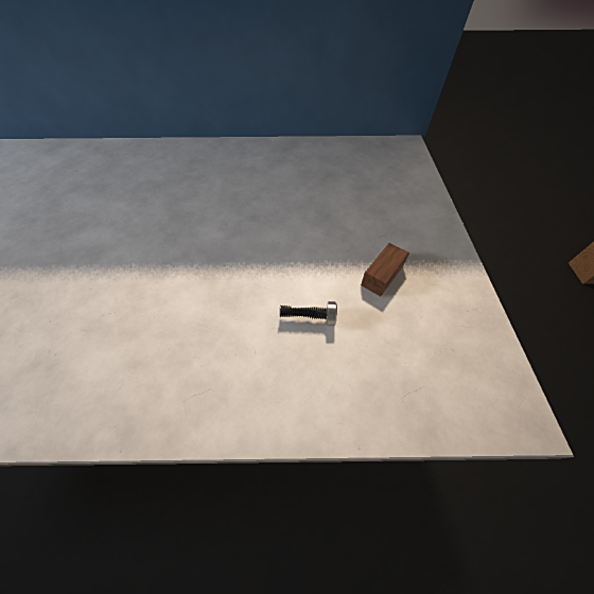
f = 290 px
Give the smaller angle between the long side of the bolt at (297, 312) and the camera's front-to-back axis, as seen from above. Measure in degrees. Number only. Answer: 86
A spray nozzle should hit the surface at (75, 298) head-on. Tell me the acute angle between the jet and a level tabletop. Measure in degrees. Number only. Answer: 90
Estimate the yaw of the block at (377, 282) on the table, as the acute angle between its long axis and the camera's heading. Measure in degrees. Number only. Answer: 38
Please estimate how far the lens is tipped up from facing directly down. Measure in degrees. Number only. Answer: 34
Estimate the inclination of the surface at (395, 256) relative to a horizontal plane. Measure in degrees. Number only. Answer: 0
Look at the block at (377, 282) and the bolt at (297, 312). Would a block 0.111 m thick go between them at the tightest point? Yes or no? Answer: No
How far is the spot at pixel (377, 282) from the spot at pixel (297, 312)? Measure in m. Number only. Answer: 0.137
